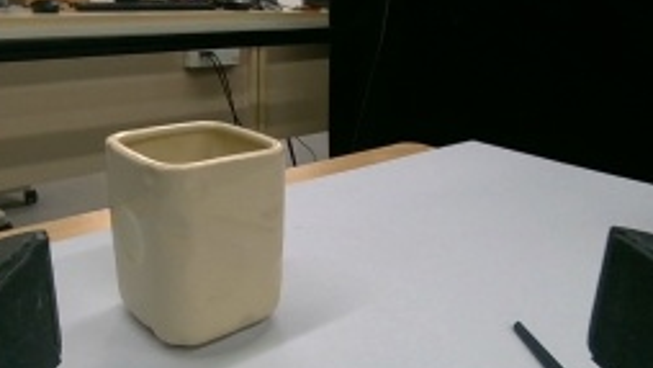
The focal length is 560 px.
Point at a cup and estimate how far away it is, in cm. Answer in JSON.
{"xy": [196, 171], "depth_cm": 26.8}
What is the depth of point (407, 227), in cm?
47.7
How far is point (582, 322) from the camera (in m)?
0.341
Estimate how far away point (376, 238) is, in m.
0.454
